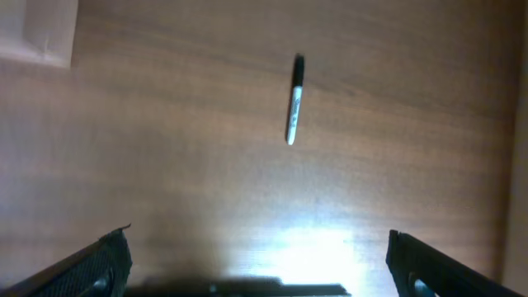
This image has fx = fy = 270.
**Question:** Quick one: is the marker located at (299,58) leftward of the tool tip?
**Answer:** no

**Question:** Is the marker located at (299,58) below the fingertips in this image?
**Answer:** no

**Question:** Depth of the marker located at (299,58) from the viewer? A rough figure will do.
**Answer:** 42 centimeters

